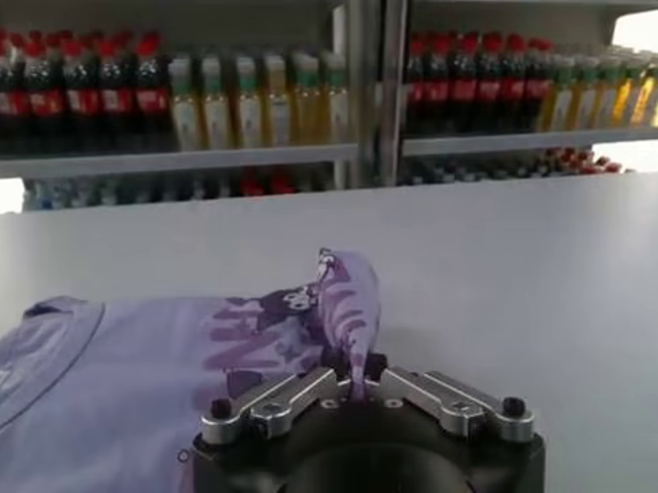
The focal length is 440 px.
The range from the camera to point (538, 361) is 30.2 cm.
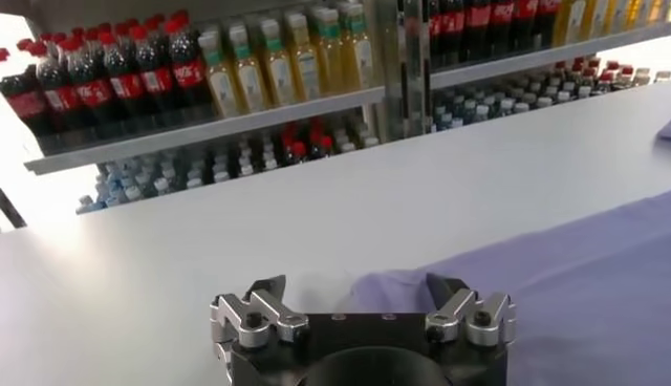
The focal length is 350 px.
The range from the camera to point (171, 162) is 104.1 cm.
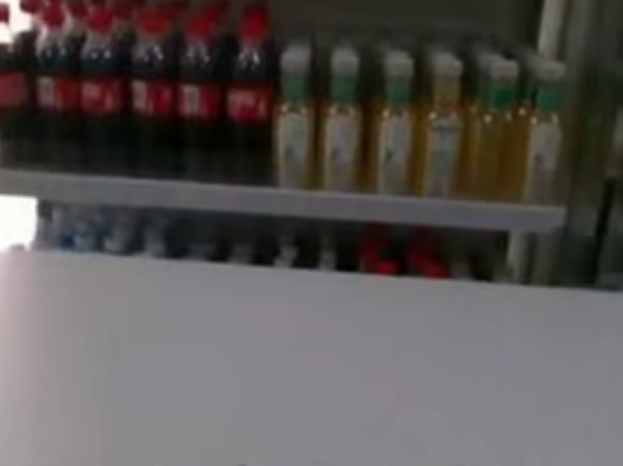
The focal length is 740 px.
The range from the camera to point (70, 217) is 136.3 cm.
